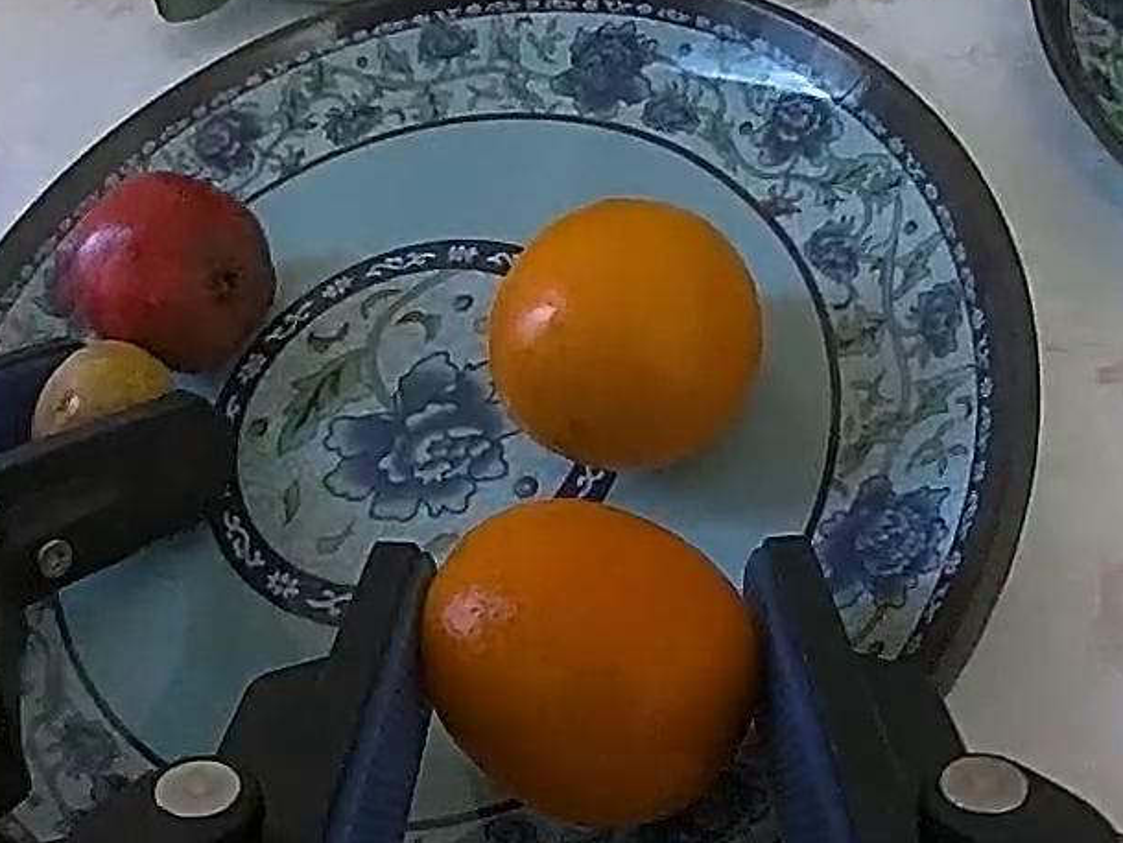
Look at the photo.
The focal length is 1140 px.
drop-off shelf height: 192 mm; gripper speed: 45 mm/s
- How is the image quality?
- The picture is a bit soft and dim, with shiny highlights on the fruit and the plate's rim.
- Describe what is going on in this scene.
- A gripper with dark jaws holds a round orange fruit over a plate with a floral pattern. Another orange fruit and a red fruit rest on the plate, and a second dark gripper at the left is by a small yellowish fruit.
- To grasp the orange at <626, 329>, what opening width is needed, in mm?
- 34 mm
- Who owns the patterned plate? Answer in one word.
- Unknown
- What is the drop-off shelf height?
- 192 mm
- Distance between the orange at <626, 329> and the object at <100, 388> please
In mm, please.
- 78 mm
